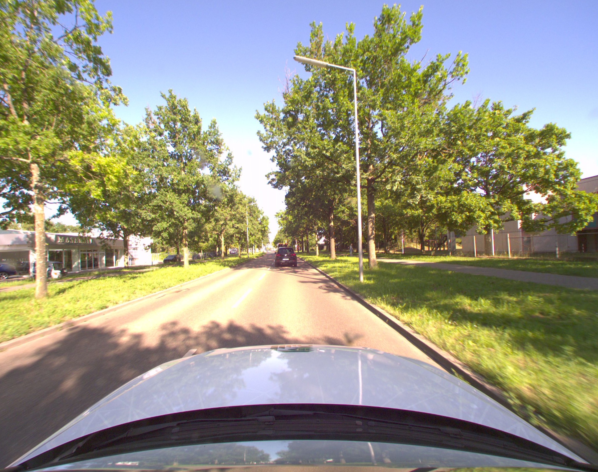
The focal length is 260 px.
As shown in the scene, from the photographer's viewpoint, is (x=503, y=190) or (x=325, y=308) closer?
(x=325, y=308)

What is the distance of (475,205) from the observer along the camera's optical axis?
60.4 feet

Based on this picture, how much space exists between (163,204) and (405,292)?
54.1 ft

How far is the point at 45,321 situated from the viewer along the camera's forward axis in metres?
5.33

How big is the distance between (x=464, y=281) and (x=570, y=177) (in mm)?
15916

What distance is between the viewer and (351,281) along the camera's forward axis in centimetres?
983

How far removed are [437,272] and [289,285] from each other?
6.54 m

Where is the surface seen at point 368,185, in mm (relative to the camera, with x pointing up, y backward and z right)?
(2680, -14312, 3742)

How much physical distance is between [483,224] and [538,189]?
634cm

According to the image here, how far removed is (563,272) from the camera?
984cm

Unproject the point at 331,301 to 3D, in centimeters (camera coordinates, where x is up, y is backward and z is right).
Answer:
(-186, -739, 91)

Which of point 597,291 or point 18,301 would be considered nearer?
point 597,291

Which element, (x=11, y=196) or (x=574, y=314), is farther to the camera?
(x=11, y=196)

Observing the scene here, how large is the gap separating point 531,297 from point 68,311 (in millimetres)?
11253

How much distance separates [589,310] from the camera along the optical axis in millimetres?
5206

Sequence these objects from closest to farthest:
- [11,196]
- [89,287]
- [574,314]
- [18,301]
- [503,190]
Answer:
1. [574,314]
2. [18,301]
3. [89,287]
4. [11,196]
5. [503,190]

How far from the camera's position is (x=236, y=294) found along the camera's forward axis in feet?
27.7

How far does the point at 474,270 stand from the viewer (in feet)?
40.3

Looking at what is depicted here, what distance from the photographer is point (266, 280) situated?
12455 millimetres

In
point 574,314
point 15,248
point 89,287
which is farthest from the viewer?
point 15,248

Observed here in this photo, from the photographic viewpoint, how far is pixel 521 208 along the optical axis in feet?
66.5

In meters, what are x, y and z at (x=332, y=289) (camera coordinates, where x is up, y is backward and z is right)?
(-1.95, -9.43, 1.21)

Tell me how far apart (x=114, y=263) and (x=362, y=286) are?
46.1m
